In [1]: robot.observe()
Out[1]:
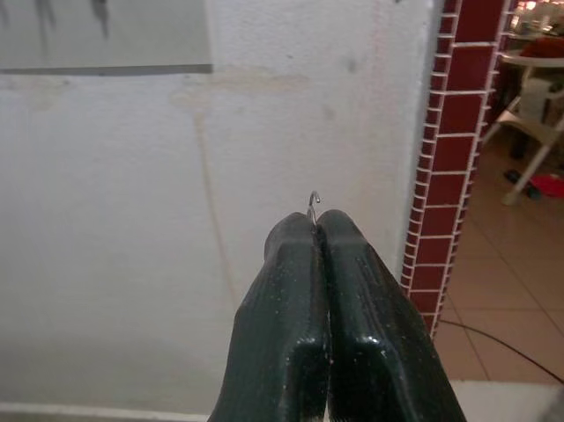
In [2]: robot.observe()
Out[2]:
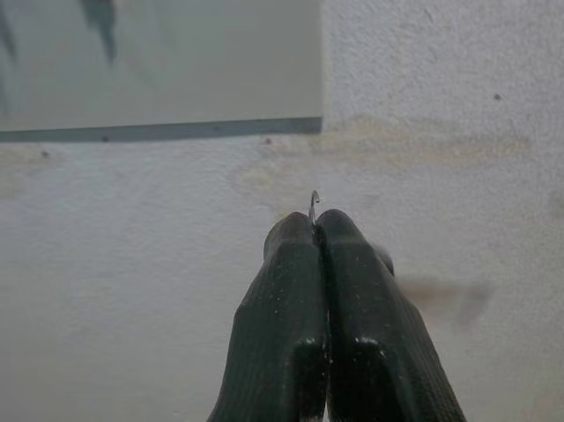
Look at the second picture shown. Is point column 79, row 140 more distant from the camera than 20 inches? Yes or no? No
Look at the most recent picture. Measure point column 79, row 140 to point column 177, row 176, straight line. Going straight from point column 79, row 140 to point column 177, row 176 covers 2.6 inches.
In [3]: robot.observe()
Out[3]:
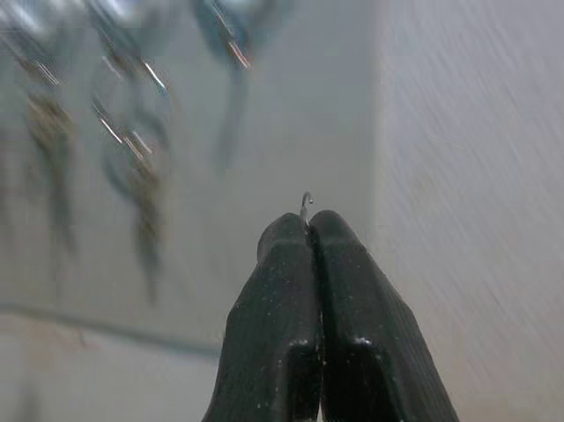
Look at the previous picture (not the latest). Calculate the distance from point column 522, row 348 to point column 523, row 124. Between point column 522, row 348 and point column 523, row 124, the distance is 6.9 inches.
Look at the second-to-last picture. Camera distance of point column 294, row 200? Relative to the camera, point column 294, row 200 sits at a depth of 9.1 inches.
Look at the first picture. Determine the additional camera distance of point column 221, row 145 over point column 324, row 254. Behind point column 324, row 254, at a greater camera distance, sits point column 221, row 145, by 17.0 inches.
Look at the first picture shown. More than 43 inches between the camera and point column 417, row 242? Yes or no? No
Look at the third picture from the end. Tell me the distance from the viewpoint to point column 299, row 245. The camera is separated from point column 299, row 245 by 2.9 inches.
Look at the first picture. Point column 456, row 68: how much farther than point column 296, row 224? Compared with point column 296, row 224, point column 456, row 68 is farther from the lens by 12.7 inches.
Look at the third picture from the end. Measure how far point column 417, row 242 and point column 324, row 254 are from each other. distance from point column 417, row 242 to point column 324, row 254 is roughly 19.3 inches
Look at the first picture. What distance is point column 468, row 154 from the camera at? Point column 468, row 154 lies at roughly 17.9 inches from the camera.
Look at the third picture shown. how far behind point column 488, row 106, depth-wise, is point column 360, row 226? From the camera, point column 360, row 226 is more distant than point column 488, row 106 by 1.0 inches.
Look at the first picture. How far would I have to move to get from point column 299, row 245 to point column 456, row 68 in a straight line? The distance from point column 299, row 245 to point column 456, row 68 is 16.6 inches.
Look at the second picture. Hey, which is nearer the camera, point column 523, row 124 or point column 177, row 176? Of the two, point column 523, row 124 and point column 177, row 176, the one nearest the camera is point column 523, row 124.
